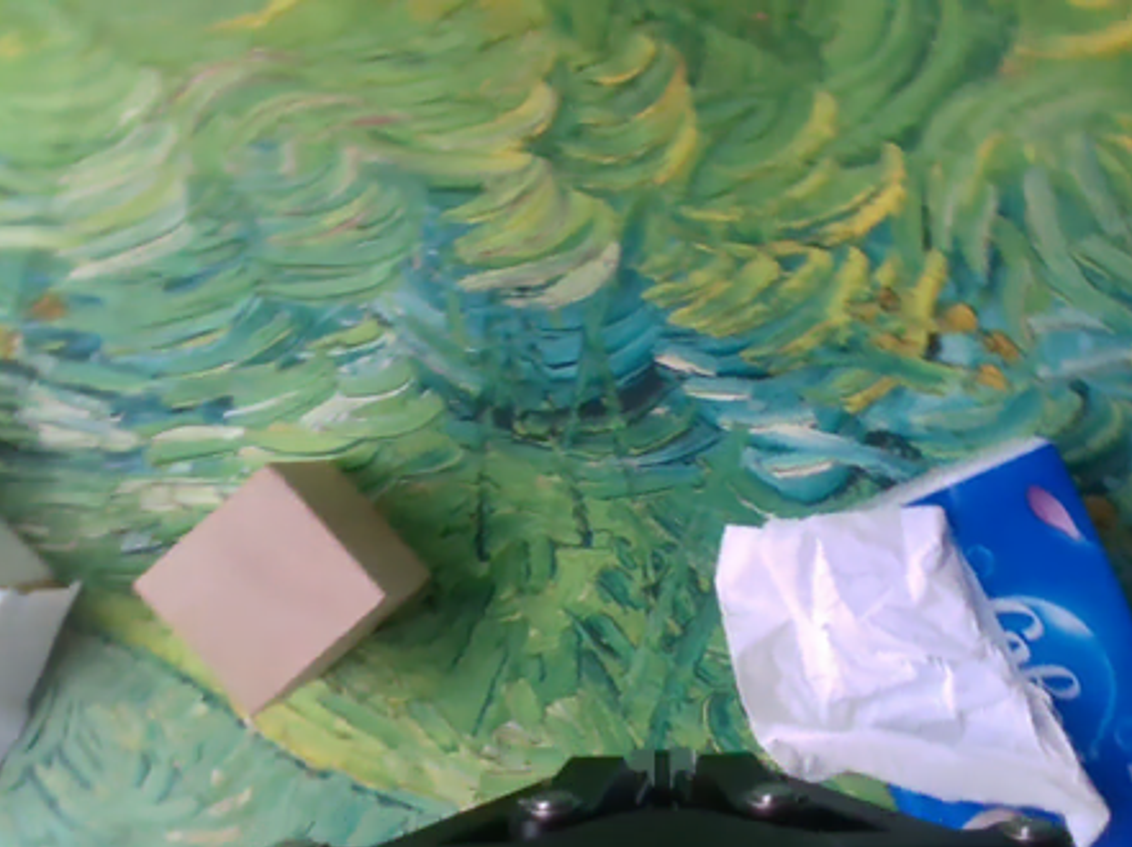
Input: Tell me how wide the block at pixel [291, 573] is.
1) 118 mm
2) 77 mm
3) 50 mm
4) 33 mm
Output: 2
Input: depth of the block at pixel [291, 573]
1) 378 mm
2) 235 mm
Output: 1
